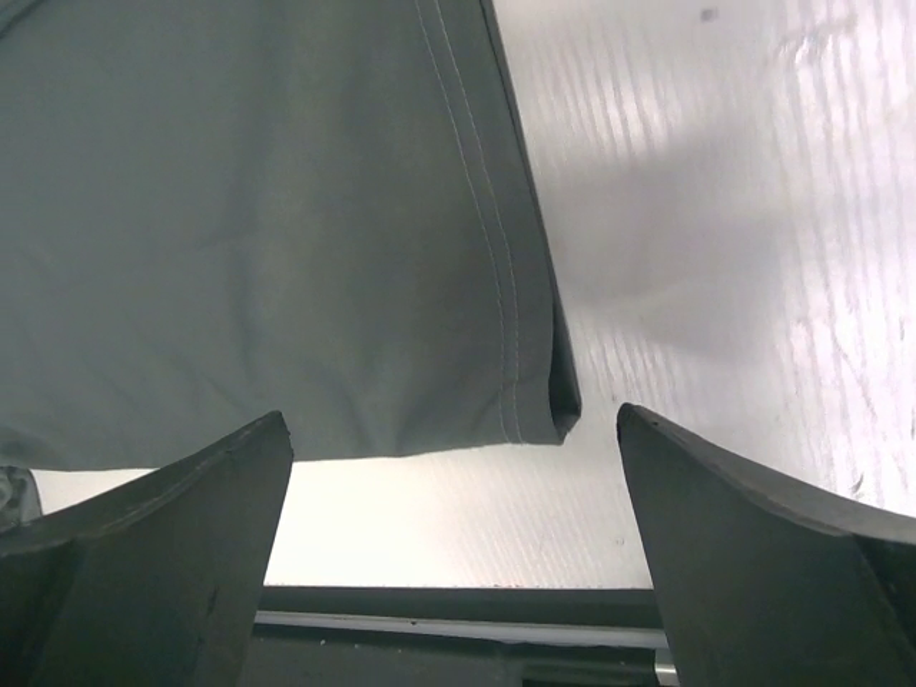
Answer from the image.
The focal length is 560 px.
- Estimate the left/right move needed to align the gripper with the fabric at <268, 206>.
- 71 mm left.
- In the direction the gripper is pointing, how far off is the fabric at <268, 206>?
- Close to 93 mm.
